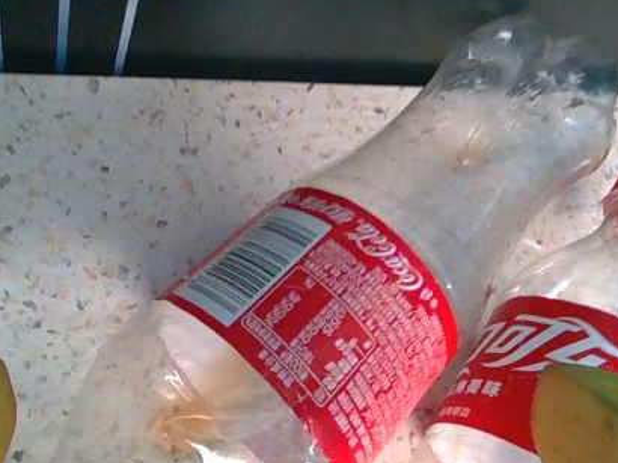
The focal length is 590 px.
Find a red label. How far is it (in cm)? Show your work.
Pixel: (315, 293)
Edges: (244, 229), (412, 409)
Size in the image = sqrt((412 - 244)^2 + (409 - 229)^2) = 246 px
True size: about 5.5 cm
Depth = focal length * true size / size in the image = 590 * 5.5 / 246 = 13.2 cm
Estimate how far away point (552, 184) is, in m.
0.179
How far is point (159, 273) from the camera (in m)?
0.174
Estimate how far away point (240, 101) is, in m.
0.203
